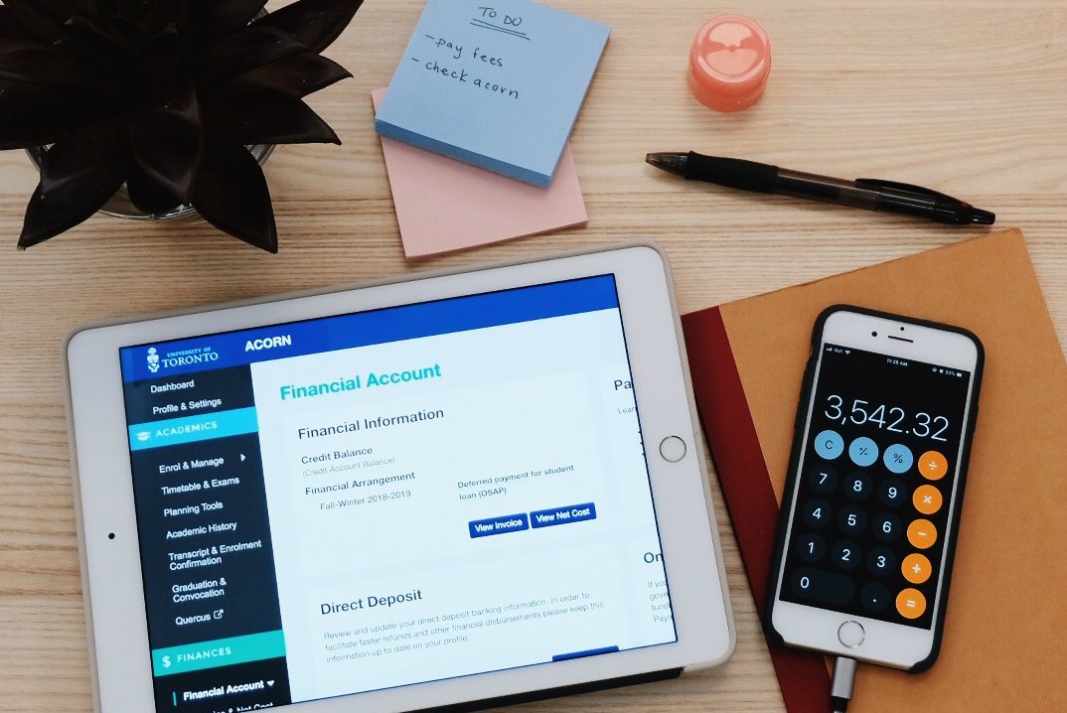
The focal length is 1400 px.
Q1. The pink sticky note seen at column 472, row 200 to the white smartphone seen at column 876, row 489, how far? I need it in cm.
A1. approx. 19.6 cm

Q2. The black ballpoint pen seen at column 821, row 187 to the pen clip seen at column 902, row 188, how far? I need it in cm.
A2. approx. 3.3 cm

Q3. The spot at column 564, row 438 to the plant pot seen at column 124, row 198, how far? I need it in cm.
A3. approx. 18.7 cm

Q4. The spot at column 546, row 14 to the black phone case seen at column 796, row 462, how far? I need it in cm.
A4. approx. 20.6 cm

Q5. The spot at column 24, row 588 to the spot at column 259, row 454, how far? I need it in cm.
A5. approx. 11.0 cm

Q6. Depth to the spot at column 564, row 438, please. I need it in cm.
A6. approx. 53.0 cm

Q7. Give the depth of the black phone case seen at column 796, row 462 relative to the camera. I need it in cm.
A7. approx. 54.7 cm

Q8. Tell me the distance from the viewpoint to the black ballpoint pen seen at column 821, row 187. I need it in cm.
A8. approx. 56.0 cm

